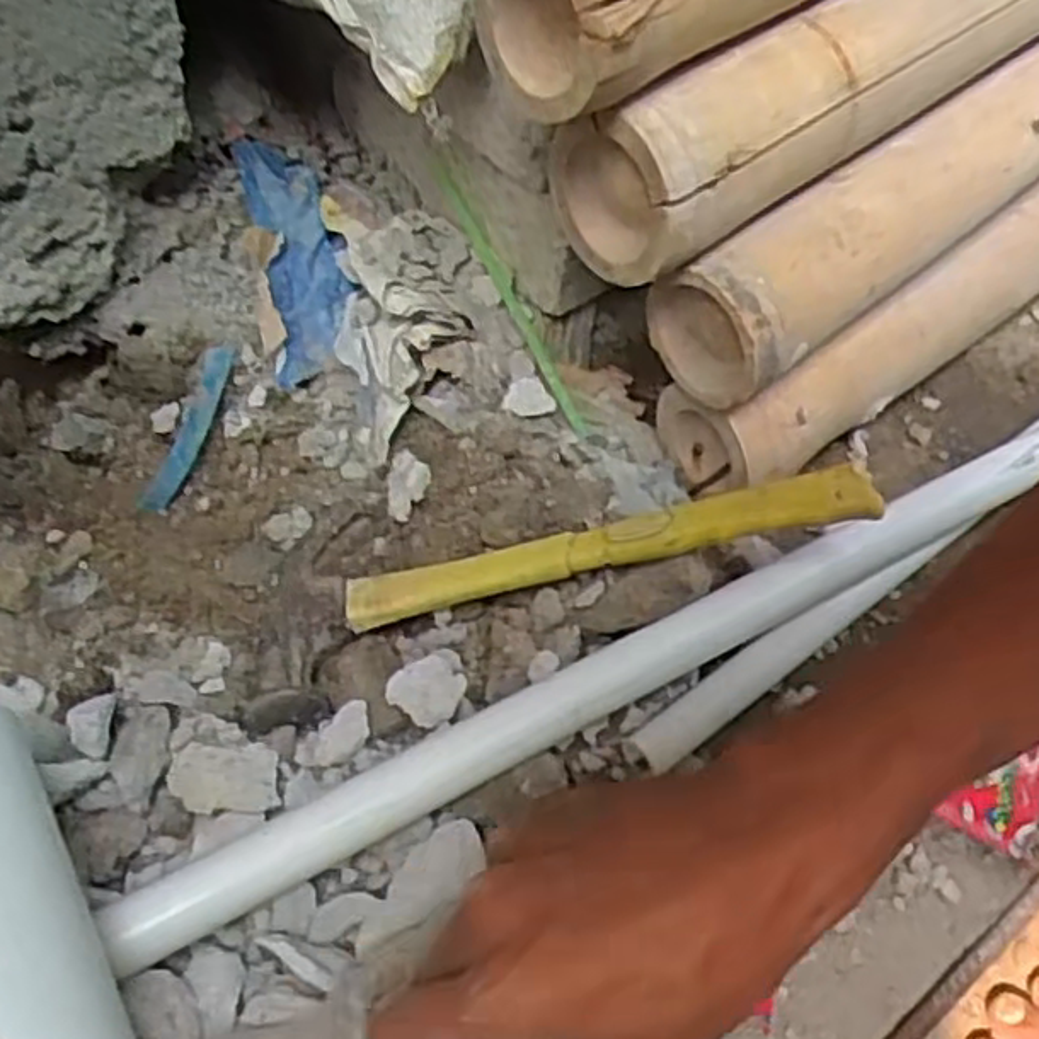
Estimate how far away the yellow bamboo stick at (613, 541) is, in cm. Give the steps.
Endpoints: (343, 605), (876, 487)
Physical span ≈ 23.2 cm
Span in pixels = √((876 − 343)² + (605 − 487)²) = 546 px
Focal length ≈ 1080 px
Depth = focal length × physical span / span in pixels = 1080 × 23.2 / 546 = 45.9 cm
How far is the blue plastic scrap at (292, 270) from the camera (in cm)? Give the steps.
Endpoints: (251, 138), (299, 386)
Physical span ≈ 13.4 cm
Span in pixels = √((299 − 251)² + (386 − 138)²) = 253 px
Depth = focal length × physical span / span in pixels = 1080 × 13.4 / 253 = 57.2 cm
